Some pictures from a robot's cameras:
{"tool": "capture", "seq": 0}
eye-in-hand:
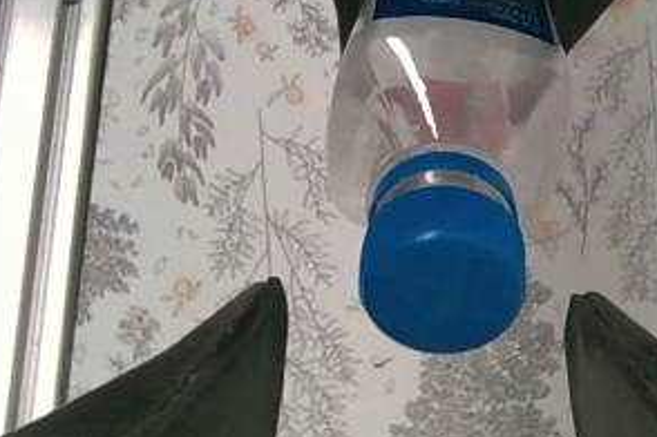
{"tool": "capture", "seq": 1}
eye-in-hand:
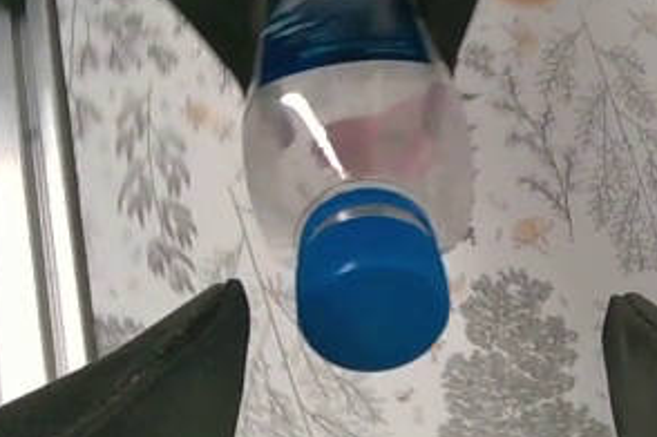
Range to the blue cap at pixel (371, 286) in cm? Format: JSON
{"value_cm": 16.7}
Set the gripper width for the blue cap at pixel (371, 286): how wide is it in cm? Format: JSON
{"value_cm": 2.9}
